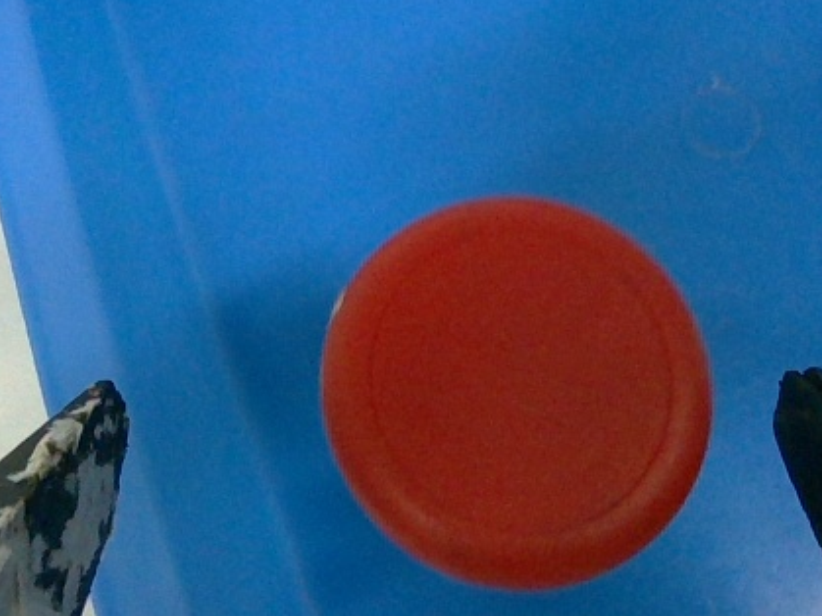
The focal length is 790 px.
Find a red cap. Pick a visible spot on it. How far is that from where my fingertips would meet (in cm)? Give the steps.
Where the fingertips would meet: pixel (459, 398), depth: about 10.0 cm
Red cap: pixel (514, 385), depth: about 7.8 cm
Forward = object depth - fingertip depth = 7.8 - 10.0 = -2.2 cm
Right of the fingertips: about 0.4 cm
Down from the fingertips: about -0.6 cm
Distance = sqrt(forward^2 + right^2 + down^2) = sqrt((-2.2)^2 + 0.4^2 + (-0.6)^2) = 2.3 cm
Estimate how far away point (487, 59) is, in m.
0.174
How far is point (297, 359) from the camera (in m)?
0.154
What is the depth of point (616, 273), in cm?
8.2
